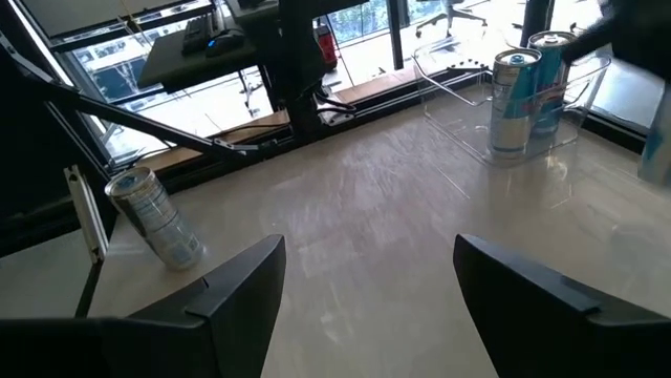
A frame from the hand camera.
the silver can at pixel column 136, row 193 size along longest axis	5.5 inches
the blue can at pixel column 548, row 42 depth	16.7 inches
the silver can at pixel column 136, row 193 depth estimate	14.5 inches
